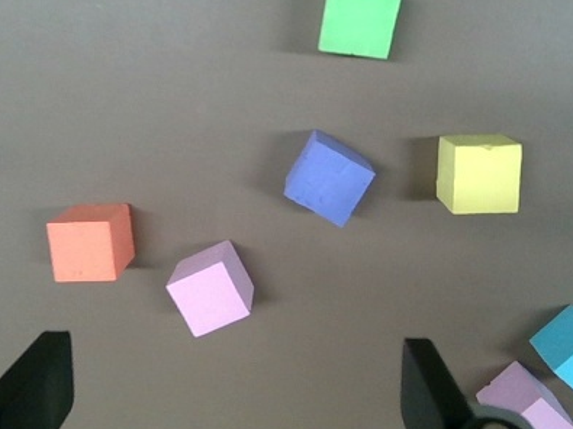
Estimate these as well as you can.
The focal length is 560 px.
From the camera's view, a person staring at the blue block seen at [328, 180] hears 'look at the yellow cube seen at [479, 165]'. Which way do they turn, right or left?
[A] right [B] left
A

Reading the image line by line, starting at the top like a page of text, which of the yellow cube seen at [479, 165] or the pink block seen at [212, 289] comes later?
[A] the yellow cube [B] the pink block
B

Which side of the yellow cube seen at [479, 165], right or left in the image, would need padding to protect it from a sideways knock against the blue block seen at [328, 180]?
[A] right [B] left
B

